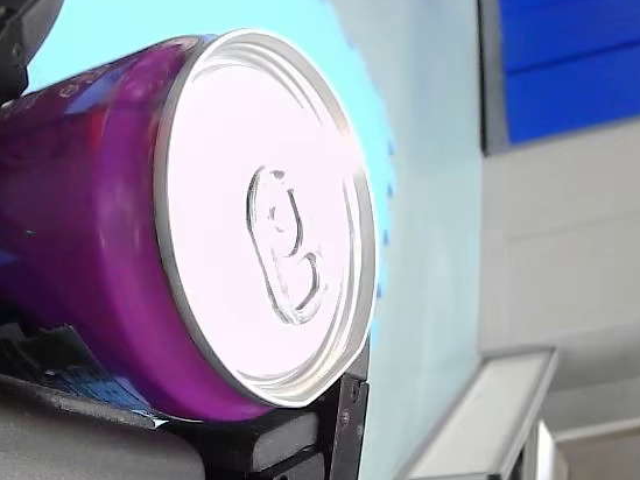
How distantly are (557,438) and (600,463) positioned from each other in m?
0.109

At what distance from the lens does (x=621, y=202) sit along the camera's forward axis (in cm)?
152.6

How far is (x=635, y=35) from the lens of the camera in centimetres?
164.6

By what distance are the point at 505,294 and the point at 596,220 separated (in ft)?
0.744

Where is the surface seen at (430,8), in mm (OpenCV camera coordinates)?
(228, -469, 1659)

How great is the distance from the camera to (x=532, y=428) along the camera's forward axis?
133.0cm

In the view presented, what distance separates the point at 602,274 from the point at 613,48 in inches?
20.22

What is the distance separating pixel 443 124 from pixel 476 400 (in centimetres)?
50.9

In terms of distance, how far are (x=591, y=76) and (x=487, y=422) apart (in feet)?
2.558

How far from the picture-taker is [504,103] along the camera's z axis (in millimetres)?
1731

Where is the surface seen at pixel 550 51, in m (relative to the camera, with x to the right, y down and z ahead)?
(0.501, -0.403, 1.727)

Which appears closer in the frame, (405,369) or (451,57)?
(405,369)

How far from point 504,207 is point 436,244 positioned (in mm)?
276

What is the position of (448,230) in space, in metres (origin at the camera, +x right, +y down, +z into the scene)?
(0.224, -0.016, 1.483)

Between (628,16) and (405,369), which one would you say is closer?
(405,369)

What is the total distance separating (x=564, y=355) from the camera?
149.9 centimetres

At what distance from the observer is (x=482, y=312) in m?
1.571

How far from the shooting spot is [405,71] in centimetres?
150.1

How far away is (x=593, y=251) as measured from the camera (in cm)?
151.2

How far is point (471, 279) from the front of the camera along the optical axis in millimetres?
1551
